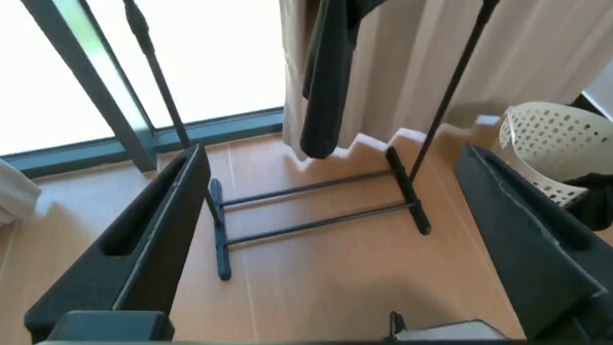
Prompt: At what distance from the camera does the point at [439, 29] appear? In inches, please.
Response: 44.1

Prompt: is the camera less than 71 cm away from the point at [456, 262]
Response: No.

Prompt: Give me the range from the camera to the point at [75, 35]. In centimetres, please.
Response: 89.7

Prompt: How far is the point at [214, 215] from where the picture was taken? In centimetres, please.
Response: 119.2

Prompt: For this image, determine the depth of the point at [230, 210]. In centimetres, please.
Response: 132.7

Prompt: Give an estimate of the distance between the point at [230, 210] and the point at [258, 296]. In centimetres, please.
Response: 35.3

